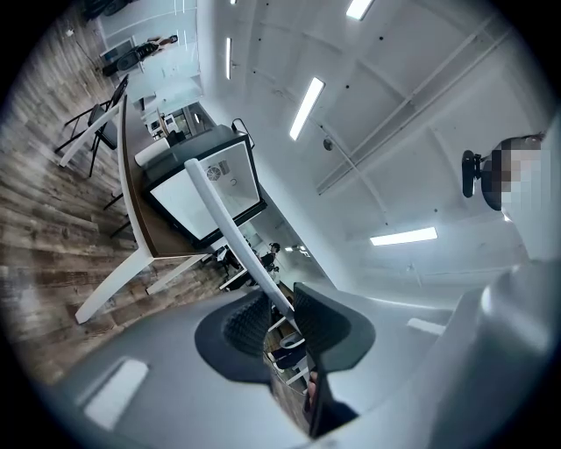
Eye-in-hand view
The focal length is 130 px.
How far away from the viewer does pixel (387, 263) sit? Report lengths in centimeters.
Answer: approx. 261.4 cm
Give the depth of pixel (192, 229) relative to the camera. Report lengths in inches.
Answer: approx. 23.5 in
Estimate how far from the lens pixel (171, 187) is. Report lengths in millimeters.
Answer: approx. 548 mm
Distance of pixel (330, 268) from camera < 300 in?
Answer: yep
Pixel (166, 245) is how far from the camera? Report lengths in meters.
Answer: approx. 0.382 m
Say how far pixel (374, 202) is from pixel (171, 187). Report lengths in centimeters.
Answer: approx. 299.9 cm
